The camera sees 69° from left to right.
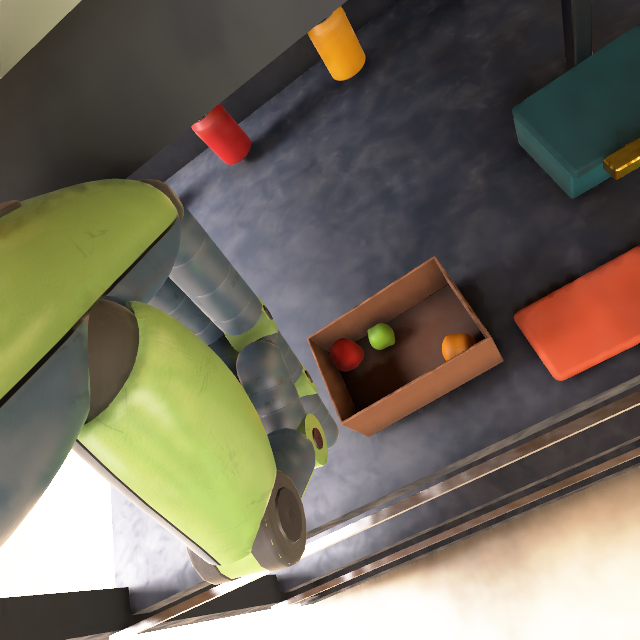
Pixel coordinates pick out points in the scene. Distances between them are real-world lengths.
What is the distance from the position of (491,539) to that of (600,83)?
0.85m

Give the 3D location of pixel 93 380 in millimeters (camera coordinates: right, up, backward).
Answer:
(-35, -9, -73)

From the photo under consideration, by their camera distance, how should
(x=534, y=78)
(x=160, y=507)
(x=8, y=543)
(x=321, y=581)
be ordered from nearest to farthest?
1. (x=160, y=507)
2. (x=534, y=78)
3. (x=321, y=581)
4. (x=8, y=543)

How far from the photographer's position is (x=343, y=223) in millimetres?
715

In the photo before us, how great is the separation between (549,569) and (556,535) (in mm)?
64

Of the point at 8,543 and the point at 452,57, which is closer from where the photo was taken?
the point at 452,57

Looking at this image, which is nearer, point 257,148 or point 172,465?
point 172,465

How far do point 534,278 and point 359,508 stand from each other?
333mm

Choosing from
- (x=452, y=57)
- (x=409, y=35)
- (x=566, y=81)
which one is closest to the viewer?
(x=566, y=81)

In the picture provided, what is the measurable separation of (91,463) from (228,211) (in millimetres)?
826

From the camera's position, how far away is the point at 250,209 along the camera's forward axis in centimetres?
83.6

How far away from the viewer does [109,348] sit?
75 mm

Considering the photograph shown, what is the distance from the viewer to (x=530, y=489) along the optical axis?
0.92 meters

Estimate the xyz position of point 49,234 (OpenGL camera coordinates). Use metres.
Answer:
(-0.045, 0.014, -0.077)

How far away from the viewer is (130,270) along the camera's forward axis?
0.09 m

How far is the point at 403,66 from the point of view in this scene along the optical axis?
0.79 metres

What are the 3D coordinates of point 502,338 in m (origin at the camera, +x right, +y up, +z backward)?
(0.207, -0.021, -0.530)

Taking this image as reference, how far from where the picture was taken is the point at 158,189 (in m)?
0.12

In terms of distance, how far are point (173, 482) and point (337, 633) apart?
117.3 cm

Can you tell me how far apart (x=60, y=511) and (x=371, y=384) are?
5.067ft

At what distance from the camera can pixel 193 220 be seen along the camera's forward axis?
131mm

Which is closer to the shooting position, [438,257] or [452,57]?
[438,257]

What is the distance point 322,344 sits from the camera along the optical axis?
1.931 feet
